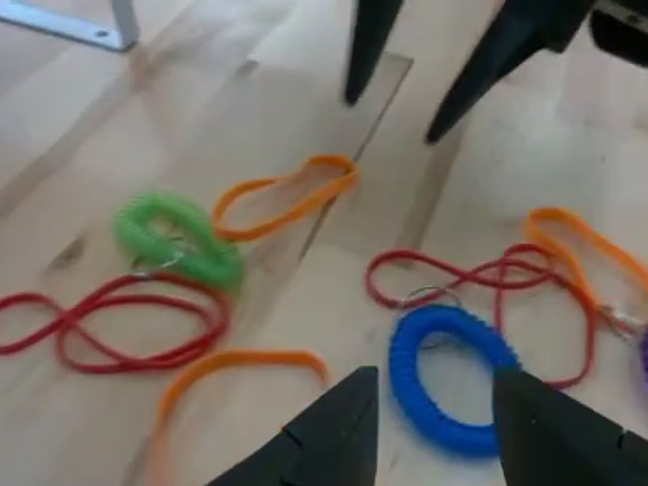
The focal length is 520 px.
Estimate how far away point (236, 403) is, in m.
0.174
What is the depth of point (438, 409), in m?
0.170
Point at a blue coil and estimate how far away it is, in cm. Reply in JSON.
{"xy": [461, 438], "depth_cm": 16.7}
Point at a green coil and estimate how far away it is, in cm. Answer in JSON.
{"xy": [204, 259], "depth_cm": 20.3}
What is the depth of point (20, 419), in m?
0.163
